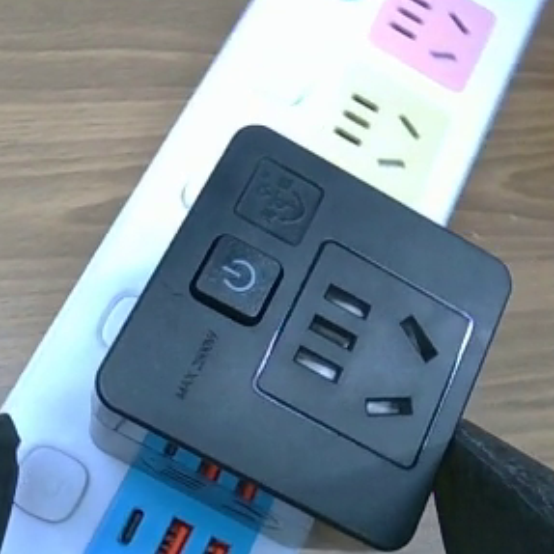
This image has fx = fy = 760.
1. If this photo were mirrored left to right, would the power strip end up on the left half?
yes
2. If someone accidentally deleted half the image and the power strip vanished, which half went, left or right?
right
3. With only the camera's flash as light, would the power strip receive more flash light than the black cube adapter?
no
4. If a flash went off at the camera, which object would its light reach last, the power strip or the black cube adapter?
the power strip
